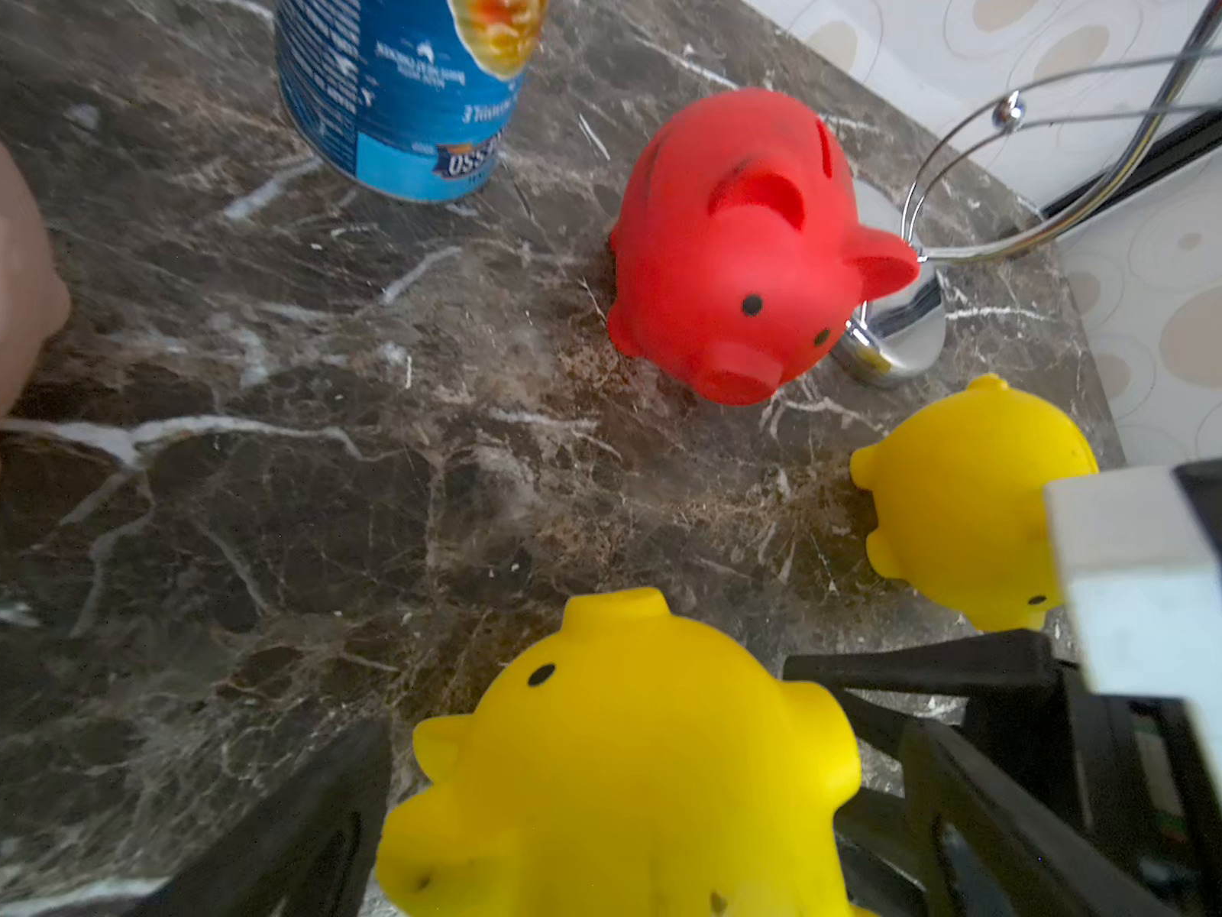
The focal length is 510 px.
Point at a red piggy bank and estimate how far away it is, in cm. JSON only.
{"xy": [752, 262], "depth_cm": 17.7}
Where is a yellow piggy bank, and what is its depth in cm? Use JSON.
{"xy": [956, 475], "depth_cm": 24.9}
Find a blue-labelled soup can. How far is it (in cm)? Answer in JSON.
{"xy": [401, 78], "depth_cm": 16.4}
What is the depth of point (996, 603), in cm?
24.8
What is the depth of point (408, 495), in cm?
18.4
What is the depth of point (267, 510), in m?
0.162
